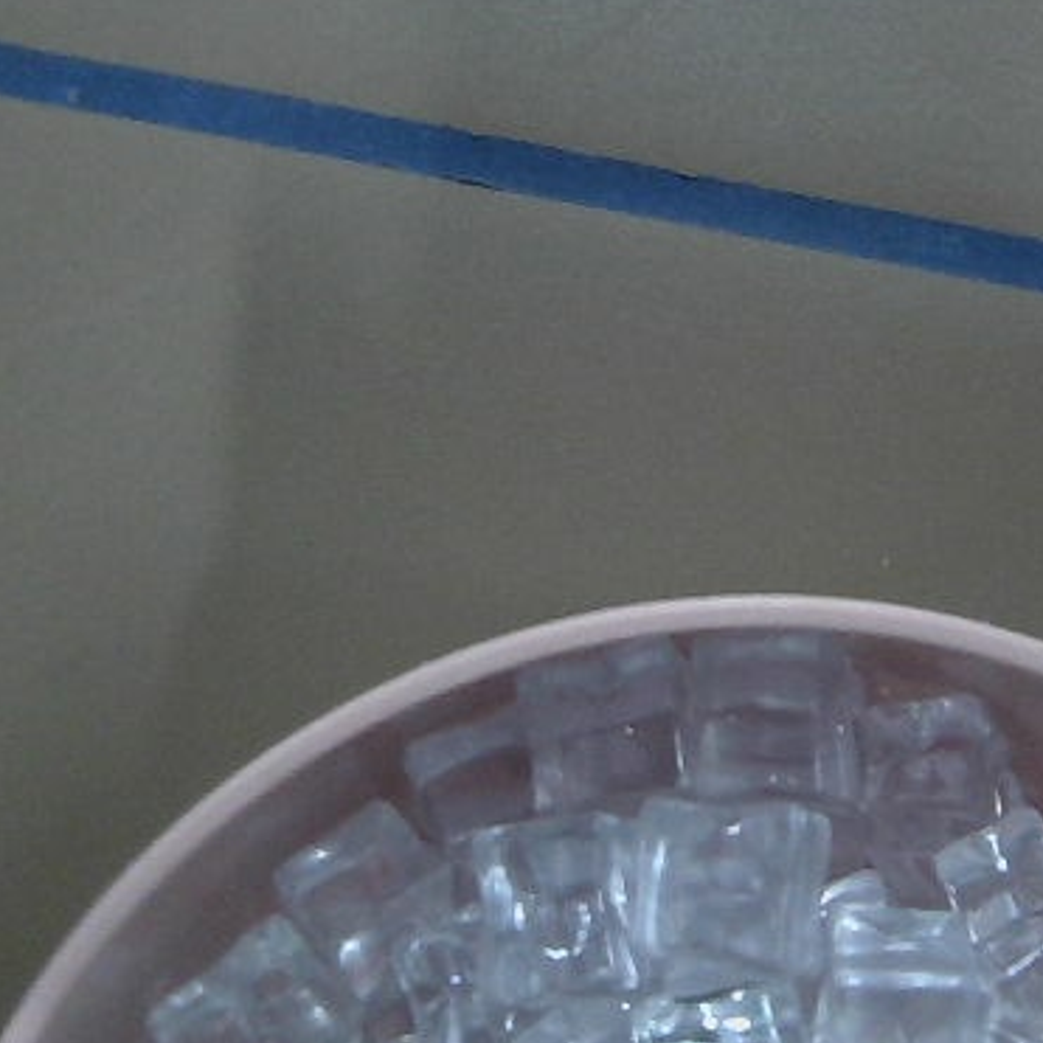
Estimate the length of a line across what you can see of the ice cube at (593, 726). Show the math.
True span ≈ 2.3 cm
Edges: (527, 737), (674, 713)
Span in the image = √((674 − 527)² + (737 − 713)²) = 149 px
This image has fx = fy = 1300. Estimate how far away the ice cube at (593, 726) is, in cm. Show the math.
Depth = focal length × true span ÷ span in the image = 1300 × 2.3 ÷ 149 = 20.1 cm
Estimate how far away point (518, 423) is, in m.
0.251
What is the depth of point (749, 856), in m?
0.187
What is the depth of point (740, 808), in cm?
18.8
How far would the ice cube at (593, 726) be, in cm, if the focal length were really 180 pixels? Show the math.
Depth = focal length × true span ÷ span in the image = 180 × 2.3 ÷ 149 = 2.8 cm
